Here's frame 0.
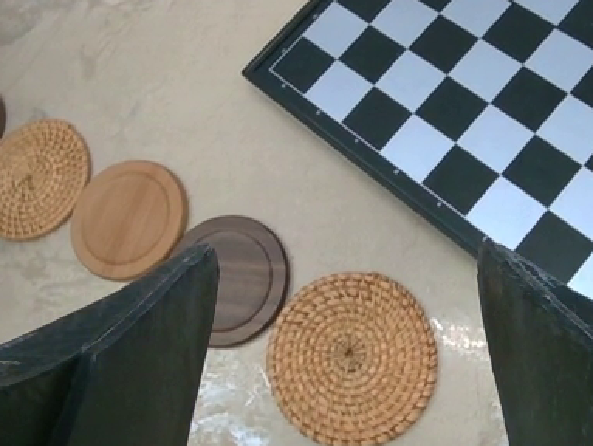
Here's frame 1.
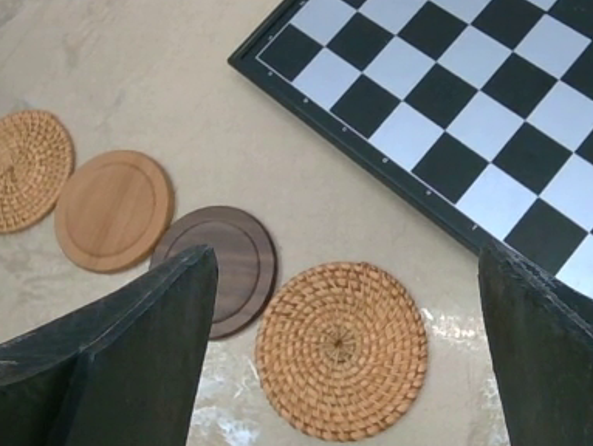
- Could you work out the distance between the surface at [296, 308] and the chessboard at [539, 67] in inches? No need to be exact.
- Roughly 9 inches.
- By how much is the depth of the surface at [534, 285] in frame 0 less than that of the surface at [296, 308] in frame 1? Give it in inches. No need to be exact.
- 11 inches.
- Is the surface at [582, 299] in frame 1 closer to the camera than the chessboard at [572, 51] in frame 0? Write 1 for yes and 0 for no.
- 1
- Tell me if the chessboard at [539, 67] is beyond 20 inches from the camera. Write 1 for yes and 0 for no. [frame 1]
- 0
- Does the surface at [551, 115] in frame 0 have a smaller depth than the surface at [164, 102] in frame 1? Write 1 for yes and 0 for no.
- 1
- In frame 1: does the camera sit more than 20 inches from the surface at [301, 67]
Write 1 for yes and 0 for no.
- 0
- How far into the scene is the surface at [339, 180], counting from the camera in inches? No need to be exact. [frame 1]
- Roughly 16 inches.
